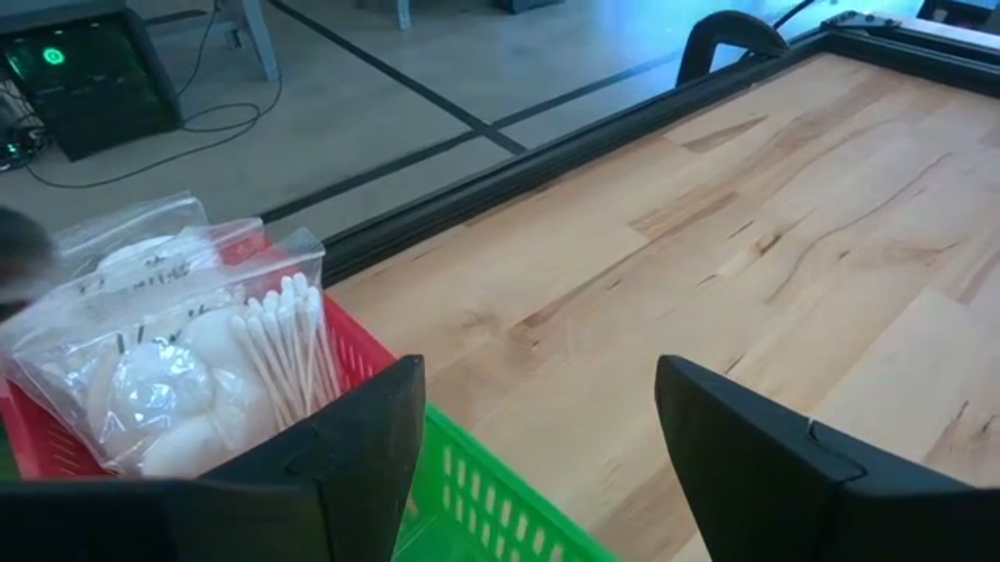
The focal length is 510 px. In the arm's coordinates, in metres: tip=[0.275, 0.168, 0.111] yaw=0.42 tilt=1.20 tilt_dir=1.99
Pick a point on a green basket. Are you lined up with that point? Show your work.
Green basket: at (480, 517)
Going straight down, the gripper lands at: (541, 511)
Error right in the image: about -0.020 m
Error up in the image: about 0.012 m
Image right, in the arm's axes = (cos(yaw), sin(yaw)) = (cos(0.42), sin(0.42)) = (0.913, 0.408)
Image up, in the arm's axes = (-sin(yaw), cos(yaw)) = (-0.408, 0.913)
Move = error right * image right + error up * image up = -0.020 * (0.913, 0.408) + 0.012 * (-0.408, 0.913) = (-0.023, 0.003) m
New position = tip + move = (0.275, 0.168) + (-0.023, 0.003) = (0.252, 0.171) m
Distance to move = sqrt((-0.023)^2 + 0.003^2) = 0.023 m
Lined up (within 0.02 m)? 0.023 >= 0.02, so no
